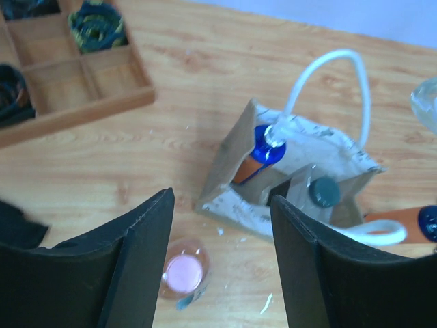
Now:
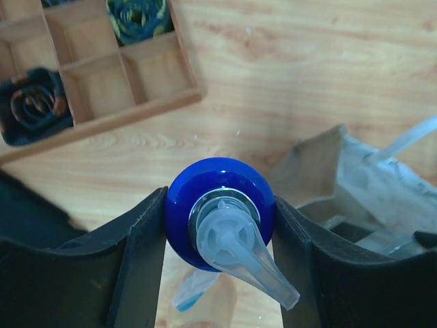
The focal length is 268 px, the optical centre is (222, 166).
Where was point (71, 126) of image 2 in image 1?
[33, 117]
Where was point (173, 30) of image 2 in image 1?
[128, 44]
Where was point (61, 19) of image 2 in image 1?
[21, 33]
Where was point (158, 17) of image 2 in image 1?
[116, 32]
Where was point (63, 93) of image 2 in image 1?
[25, 88]
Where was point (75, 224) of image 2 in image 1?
[30, 219]
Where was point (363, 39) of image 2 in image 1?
[272, 60]
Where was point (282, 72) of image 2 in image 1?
[217, 82]
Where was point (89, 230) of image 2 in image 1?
[46, 224]
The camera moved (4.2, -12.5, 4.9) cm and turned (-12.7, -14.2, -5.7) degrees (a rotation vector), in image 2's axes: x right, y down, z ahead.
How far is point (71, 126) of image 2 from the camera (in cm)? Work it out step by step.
In image 1: (33, 117)
Lens distortion: small
Without the rotation = (33, 117) rotated by (12.7, 14.2, 5.7) degrees = (118, 48)
Parallax in y = 48 − 126 = -78 px
Pixels from centre = 48 − 166 = -118 px
Depth = (focal length × move down − pixels from centre × move ahead) ÷ parallax = (268 × (-12.5) − (-118) × 4.9) ÷ (-78) = (-3350 − (-578.2)) ÷ (-78) = -2771.8 ÷ (-78) = 35.5 cm
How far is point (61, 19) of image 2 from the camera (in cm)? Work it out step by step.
In image 1: (21, 33)
Lens distortion: small
Without the rotation = (21, 33) rotated by (12.7, 14.2, 5.7) degrees = (106, -42)
Parallax in y = -42 − 19 = -61 px
Pixels from centre = -42 − 166 = -208 px
Depth = (focal length × move down − pixels from centre × move ahead) ÷ parallax = (268 × (-12.5) − (-208) × 4.9) ÷ (-61) = (-3350 − (-1019.2)) ÷ (-61) = -2330.8 ÷ (-61) = 38.2 cm
